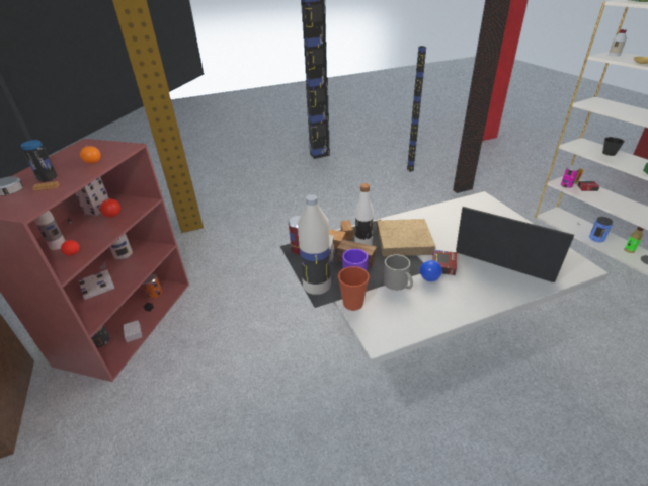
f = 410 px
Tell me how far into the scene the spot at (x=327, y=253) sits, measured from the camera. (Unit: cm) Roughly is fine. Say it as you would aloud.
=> one hundred seventeen centimetres
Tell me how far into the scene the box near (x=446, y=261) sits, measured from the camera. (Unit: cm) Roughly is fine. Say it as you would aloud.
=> one hundred twenty-nine centimetres
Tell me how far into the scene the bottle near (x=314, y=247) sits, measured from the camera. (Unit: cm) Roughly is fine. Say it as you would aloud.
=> one hundred thirteen centimetres
